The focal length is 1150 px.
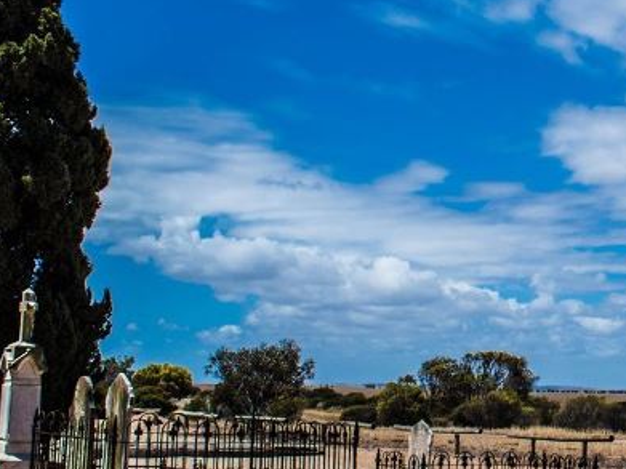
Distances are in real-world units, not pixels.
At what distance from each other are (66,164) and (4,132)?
1.47 metres

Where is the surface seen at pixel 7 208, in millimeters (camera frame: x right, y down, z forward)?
(-6428, -505, 25865)

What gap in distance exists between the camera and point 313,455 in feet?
68.4

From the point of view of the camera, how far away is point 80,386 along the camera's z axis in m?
19.1

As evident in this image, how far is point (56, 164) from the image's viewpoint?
87.1ft

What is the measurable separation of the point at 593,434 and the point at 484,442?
5722mm

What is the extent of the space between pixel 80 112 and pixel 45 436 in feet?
30.3

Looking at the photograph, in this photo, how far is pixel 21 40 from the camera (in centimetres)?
2722

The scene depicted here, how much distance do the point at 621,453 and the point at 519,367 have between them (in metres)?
26.4

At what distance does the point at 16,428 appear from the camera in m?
22.0

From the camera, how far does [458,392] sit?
2527 inches

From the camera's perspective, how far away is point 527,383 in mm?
70078

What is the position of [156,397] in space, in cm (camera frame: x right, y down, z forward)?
(-624, 663, 4758)

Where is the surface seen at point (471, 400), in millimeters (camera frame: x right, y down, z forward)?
(8243, 8685, 59347)

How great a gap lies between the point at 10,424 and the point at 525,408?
42.3 meters

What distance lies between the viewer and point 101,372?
28.5 meters

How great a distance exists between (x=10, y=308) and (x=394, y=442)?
22625 millimetres

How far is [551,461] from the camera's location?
24.5 meters
